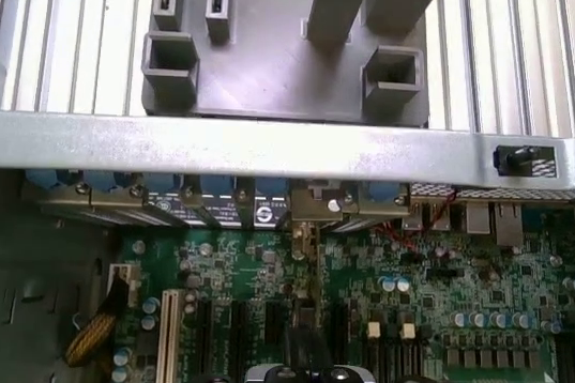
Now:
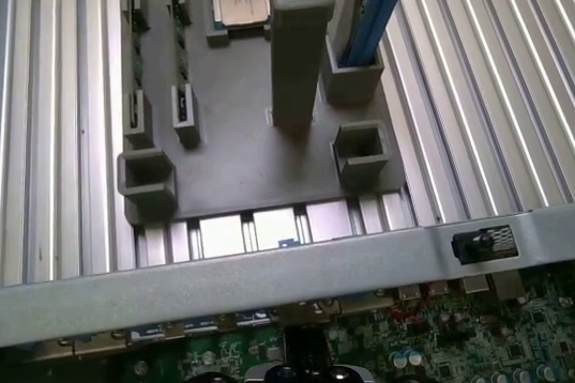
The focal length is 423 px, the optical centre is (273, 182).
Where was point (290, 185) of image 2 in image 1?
[313, 101]
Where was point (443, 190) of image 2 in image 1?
hidden
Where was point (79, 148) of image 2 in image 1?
[103, 22]
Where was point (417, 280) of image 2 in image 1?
[453, 181]
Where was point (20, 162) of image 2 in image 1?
[39, 25]
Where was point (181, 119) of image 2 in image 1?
[215, 10]
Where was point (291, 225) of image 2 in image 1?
hidden
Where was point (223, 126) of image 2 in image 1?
[255, 28]
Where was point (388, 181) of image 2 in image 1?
[410, 115]
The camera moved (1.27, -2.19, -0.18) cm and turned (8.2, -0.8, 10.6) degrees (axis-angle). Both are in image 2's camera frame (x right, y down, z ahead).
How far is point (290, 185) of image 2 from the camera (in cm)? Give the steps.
Same point in image 1: (313, 101)
Lens distortion: small
With the camera's turn undone = (313, 101) rotated by (-8.2, 0.8, -10.6) degrees = (308, 156)
Parallax in y = 156 - 185 = -29 px
Pixels from centre = 156 - 182 = -26 px
Depth = (focal length * move down - pixels from centre * move ahead) / parallax = (423 * (-2.19) - (-26) * (-0.18)) / (-29) = (-926.37 - 4.68) / (-29) = -931.05 / (-29) = 32.1 cm
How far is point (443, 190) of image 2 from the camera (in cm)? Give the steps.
Same point in image 1: hidden, so can't triangulate
Estimated depth ~ 31.3 cm
